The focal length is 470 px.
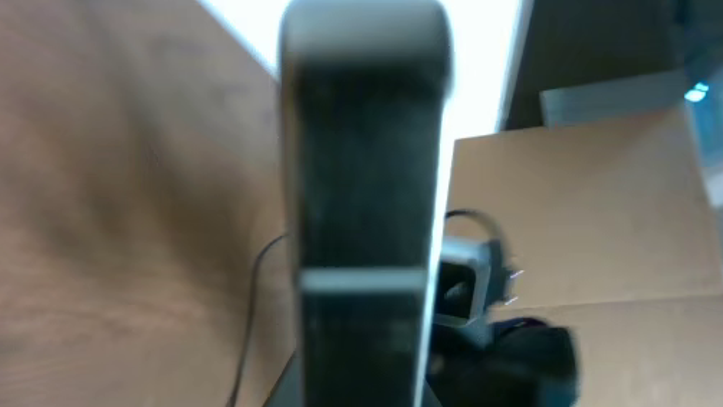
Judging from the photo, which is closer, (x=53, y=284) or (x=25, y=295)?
(x=25, y=295)

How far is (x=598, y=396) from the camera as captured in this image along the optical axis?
97.5cm

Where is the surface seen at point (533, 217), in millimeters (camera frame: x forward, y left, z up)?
(1065, -395, -33)

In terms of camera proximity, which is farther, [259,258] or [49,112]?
[259,258]

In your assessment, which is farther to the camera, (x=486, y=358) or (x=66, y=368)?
(x=66, y=368)

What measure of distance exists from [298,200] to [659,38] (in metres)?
2.595

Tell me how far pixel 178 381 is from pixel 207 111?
27.6 centimetres

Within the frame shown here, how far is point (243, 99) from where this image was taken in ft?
1.995

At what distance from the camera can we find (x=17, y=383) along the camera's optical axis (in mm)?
264

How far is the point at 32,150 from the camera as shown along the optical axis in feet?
0.949

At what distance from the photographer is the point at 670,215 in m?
1.001

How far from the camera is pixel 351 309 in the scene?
53 millimetres

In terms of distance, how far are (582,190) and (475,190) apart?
0.785 ft

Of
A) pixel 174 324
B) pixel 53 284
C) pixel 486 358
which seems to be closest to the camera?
pixel 486 358

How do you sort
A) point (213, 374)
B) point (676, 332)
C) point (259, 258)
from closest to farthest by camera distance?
1. point (213, 374)
2. point (259, 258)
3. point (676, 332)

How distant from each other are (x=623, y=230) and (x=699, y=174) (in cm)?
20.5

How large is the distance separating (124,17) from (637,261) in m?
1.042

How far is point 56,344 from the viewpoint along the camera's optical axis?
29.2cm

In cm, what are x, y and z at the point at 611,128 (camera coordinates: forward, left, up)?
(106.4, -57.7, 17.3)

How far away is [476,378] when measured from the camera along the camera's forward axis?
0.839 ft

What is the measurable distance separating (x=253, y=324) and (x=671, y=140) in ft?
3.246

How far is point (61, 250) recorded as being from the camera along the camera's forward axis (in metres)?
0.303

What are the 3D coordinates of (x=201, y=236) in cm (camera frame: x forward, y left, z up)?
(47.2, 16.1, -3.3)
